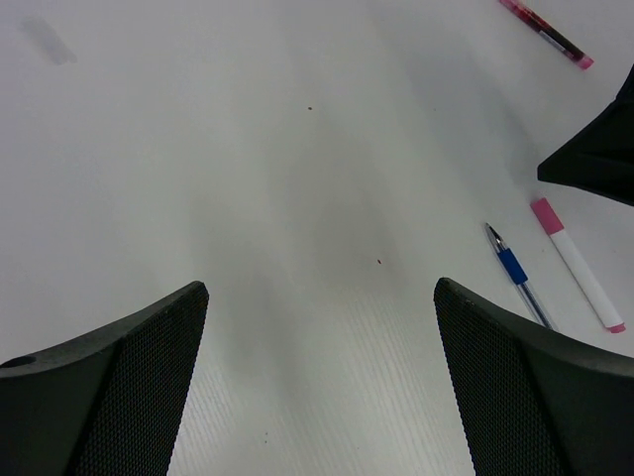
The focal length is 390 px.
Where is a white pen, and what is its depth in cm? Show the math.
Location: (580, 265)
Edges: (536, 199), (618, 332)
Span in the image = √((618 − 536)² + (332 − 199)²) = 156 px
Real span ≈ 12.7 cm
Depth = focal length × real span ÷ span in the image = 390 × 12.7 ÷ 156 = 31.8 cm
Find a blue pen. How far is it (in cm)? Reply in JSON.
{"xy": [517, 273], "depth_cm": 30.7}
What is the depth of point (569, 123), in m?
0.359
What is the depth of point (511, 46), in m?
0.371
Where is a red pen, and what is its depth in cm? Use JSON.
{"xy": [545, 33], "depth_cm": 37.4}
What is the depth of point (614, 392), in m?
0.056
